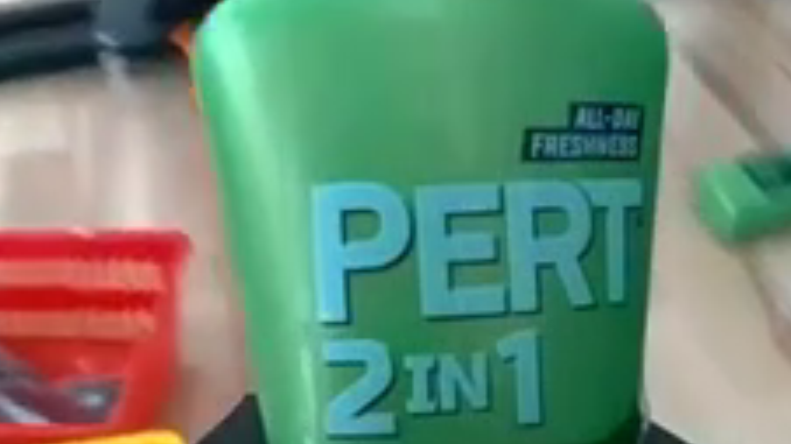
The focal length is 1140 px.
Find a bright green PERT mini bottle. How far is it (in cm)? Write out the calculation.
Position in the image: (421, 166)
Edge pixels: (247, 305), (646, 303)
Size in the image = sqrt((646 - 247)^2 + (305 - 303)^2) = 399 px
Physical size: about 3.0 cm
Depth = focal length * physical size / size in the image = 1140 * 3.0 / 399 = 8.6 cm
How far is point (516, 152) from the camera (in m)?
0.080
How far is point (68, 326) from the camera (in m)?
0.573
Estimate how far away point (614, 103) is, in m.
0.083
